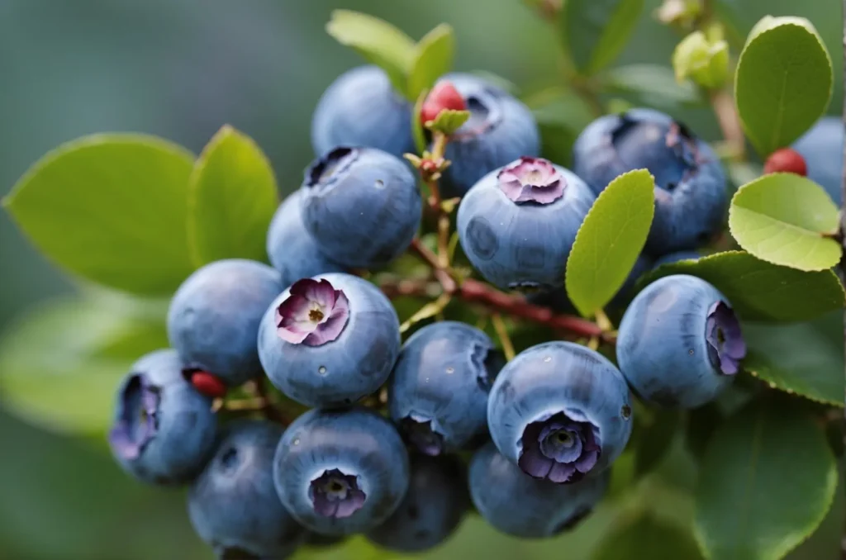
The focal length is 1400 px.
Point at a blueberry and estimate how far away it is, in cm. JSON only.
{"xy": [669, 168], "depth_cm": 14.5}
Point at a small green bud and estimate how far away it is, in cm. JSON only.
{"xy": [701, 61], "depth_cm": 15.0}
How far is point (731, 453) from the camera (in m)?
0.148
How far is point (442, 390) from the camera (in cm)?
13.5
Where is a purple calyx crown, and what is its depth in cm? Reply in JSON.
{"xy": [559, 448], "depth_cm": 13.2}
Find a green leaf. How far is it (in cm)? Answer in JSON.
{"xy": [607, 242], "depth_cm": 13.4}
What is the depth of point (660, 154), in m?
0.145
